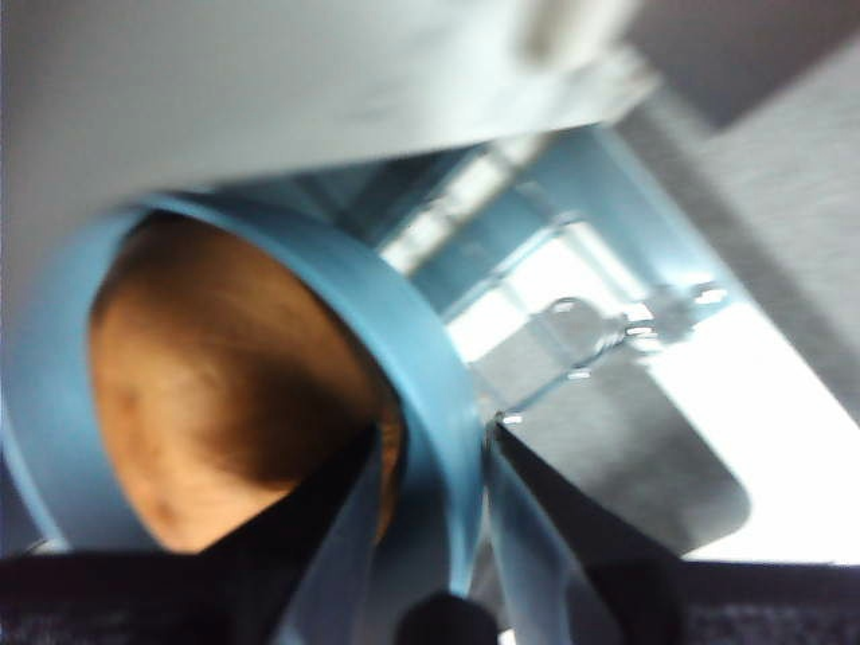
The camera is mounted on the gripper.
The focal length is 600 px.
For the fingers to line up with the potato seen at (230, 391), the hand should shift 4.2 centimetres left.
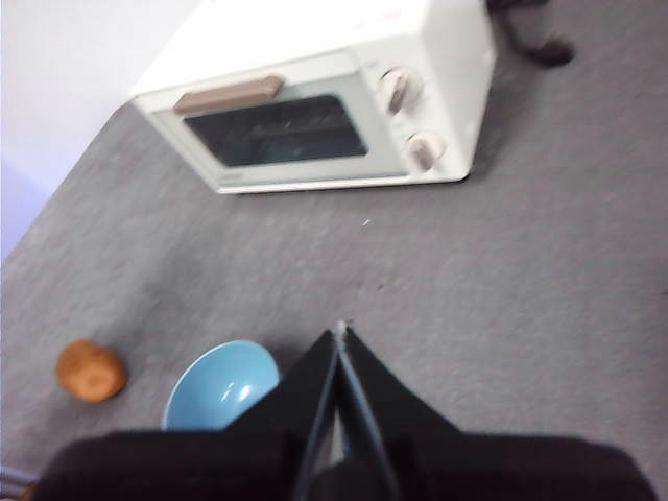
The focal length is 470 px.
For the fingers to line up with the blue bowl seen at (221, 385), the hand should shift 12.0 centimetres left.
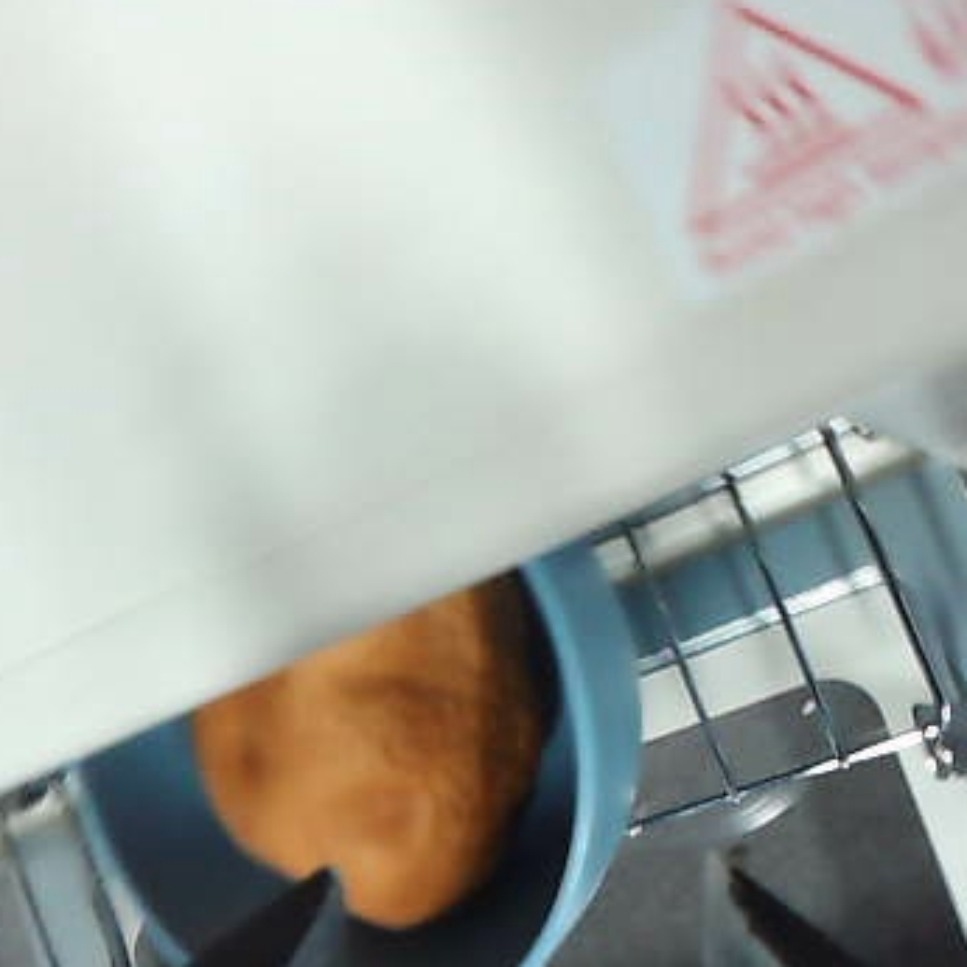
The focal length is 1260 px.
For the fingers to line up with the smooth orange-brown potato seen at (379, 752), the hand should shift 2.8 centimetres left.
